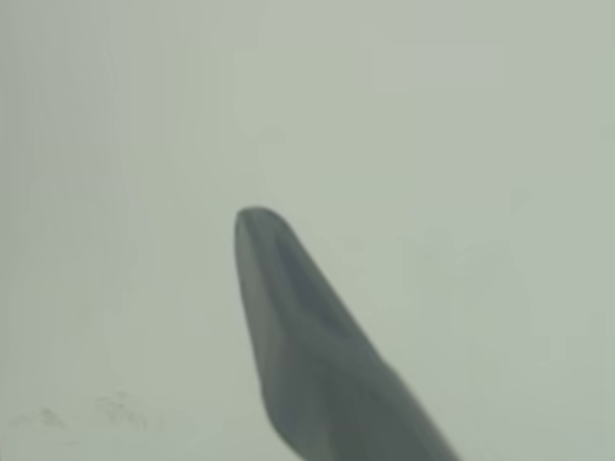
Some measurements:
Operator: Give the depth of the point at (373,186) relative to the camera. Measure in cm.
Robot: I'd estimate 76.2 cm.
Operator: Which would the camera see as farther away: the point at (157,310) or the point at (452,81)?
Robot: It's the point at (157,310).
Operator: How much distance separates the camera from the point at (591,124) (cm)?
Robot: Its depth is about 75.3 cm.
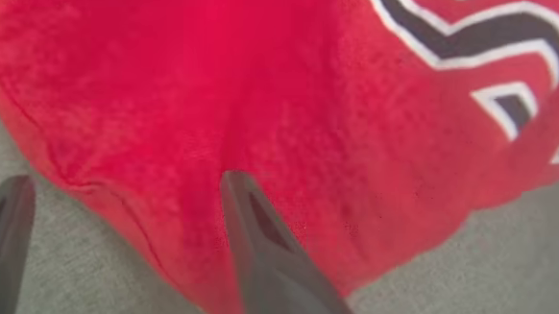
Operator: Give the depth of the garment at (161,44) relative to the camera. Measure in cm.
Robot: I'd estimate 12.5 cm.
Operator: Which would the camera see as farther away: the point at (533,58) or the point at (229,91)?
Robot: It's the point at (229,91).
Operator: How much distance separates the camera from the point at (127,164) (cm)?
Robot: Its depth is about 11.9 cm.
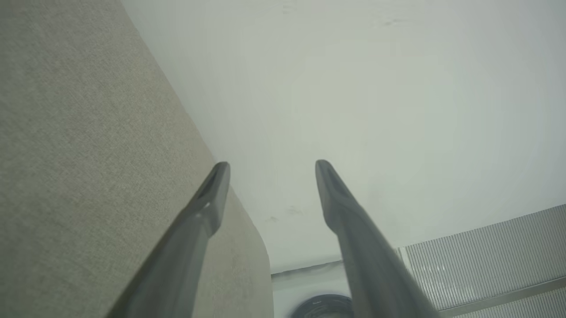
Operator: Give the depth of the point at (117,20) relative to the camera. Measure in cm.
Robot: I'd estimate 28.1 cm.
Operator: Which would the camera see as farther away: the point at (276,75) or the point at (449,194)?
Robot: It's the point at (449,194).
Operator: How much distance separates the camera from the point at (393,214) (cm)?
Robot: Its depth is about 105.7 cm.
